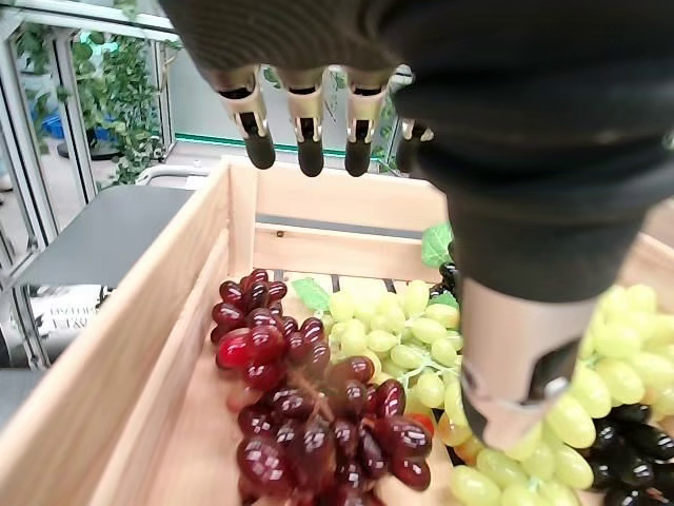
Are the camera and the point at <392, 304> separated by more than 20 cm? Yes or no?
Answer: yes
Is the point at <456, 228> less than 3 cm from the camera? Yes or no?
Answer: no
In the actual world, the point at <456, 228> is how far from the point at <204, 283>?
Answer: 22.8 cm
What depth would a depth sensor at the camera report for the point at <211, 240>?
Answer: 27.9 cm
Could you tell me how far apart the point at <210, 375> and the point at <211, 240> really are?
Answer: 10.9 cm
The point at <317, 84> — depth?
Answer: 13.8 cm
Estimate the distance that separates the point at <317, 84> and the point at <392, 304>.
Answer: 21.2 cm
